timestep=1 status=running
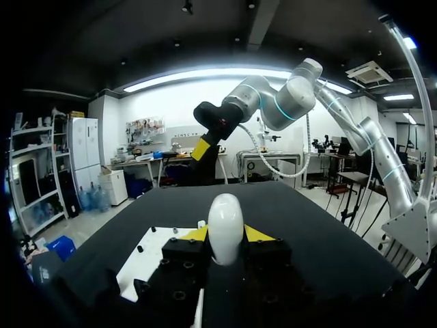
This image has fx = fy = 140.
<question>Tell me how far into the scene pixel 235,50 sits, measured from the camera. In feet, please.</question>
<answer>approximately 7.5 ft</answer>
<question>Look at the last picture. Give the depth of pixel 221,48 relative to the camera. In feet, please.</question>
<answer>approximately 7.4 ft</answer>
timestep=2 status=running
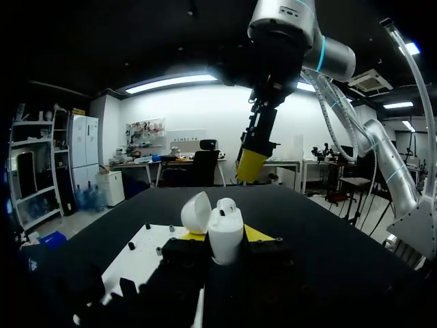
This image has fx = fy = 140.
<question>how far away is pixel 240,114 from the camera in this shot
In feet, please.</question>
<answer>approximately 9.7 ft</answer>
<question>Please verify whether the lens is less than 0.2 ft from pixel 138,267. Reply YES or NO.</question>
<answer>NO</answer>
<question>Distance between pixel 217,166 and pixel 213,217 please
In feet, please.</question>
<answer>approximately 9.5 ft</answer>
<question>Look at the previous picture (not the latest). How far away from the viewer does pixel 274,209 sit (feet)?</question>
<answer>approximately 1.4 ft</answer>
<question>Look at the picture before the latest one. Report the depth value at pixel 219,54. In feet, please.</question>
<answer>approximately 7.6 ft</answer>
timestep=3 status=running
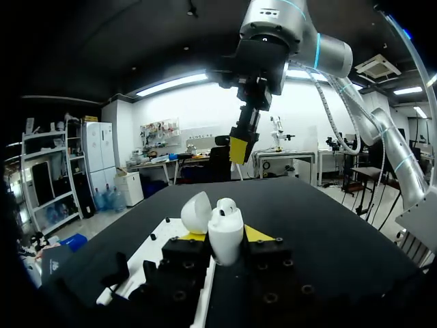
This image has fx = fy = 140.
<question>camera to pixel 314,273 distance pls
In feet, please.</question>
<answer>approximately 0.5 ft</answer>
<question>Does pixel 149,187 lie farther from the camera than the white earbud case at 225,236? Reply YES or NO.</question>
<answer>YES</answer>
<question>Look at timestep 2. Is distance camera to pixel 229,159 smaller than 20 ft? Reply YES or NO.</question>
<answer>YES</answer>
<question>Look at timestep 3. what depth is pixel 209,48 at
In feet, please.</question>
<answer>approximately 7.2 ft</answer>
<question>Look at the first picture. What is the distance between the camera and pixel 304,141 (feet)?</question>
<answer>approximately 9.7 ft</answer>
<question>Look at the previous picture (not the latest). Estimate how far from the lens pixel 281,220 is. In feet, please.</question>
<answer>approximately 1.1 ft</answer>
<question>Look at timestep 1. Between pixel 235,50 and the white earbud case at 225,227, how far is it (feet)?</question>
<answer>approximately 11.3 ft</answer>
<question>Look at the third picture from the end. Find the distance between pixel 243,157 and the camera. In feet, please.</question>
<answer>approximately 7.4 ft</answer>
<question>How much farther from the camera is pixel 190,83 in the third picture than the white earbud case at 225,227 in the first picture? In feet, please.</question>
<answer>9.1 ft</answer>
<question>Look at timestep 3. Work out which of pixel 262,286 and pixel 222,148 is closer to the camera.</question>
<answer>pixel 262,286</answer>
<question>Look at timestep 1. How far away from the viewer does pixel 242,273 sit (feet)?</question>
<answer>approximately 0.7 ft</answer>
